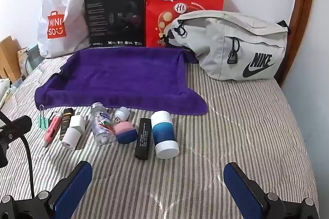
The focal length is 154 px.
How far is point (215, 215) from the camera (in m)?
0.181
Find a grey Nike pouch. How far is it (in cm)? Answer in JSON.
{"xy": [235, 48], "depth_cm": 30.3}
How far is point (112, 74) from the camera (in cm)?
38.0
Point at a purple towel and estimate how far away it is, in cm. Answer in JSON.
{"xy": [119, 75], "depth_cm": 37.4}
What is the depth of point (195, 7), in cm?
34.5
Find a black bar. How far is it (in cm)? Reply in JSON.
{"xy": [143, 138], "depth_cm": 25.3}
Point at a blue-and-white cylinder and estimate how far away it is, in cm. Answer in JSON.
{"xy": [164, 133], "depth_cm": 23.4}
